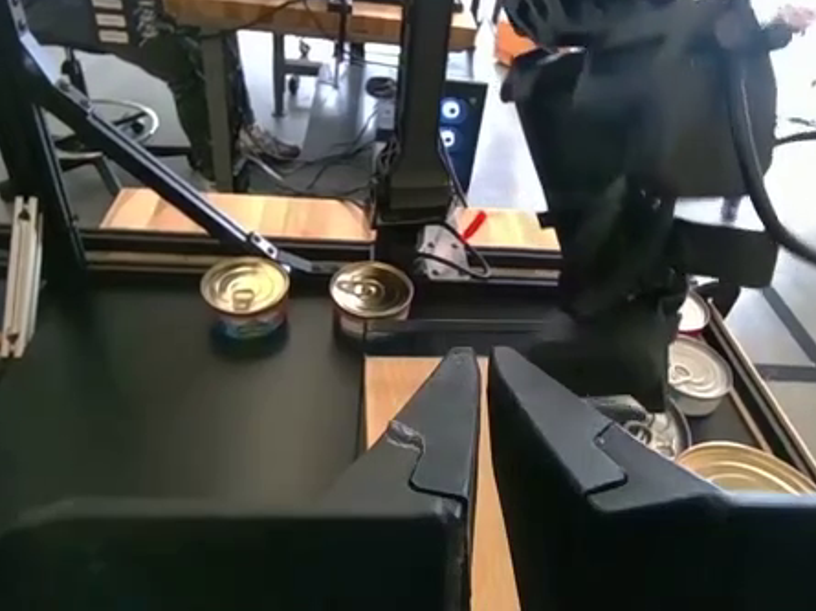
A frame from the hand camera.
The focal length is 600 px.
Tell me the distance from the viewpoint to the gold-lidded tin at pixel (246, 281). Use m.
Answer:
about 0.621 m
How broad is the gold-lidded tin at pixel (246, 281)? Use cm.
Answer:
about 7.8 cm
